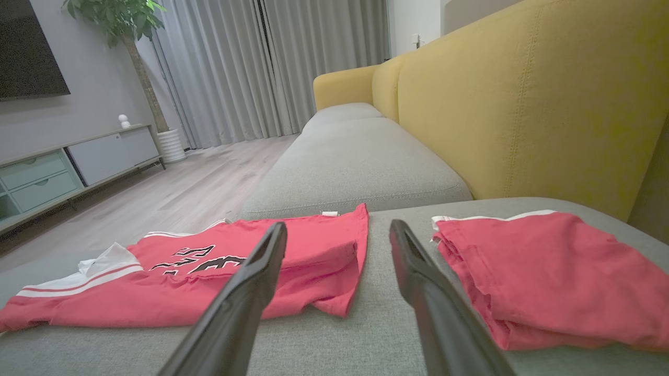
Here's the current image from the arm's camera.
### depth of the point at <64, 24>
Maybe 207.9 centimeters.

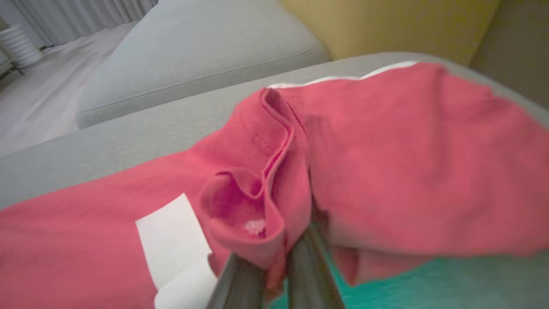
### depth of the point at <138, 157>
Maybe 18.9 centimeters.

